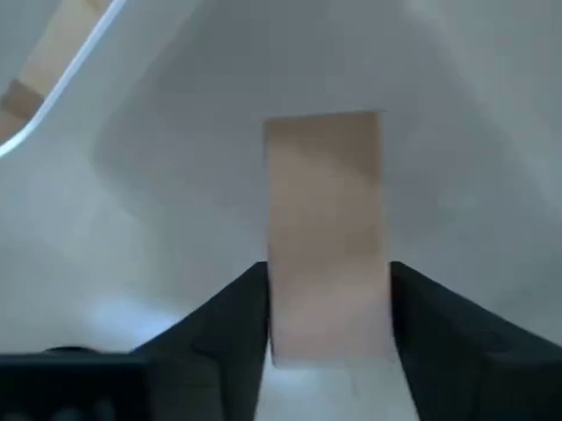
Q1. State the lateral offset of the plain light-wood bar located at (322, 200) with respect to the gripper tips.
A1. Left 0.004 m.

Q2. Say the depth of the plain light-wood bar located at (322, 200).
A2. ~0.089 m.

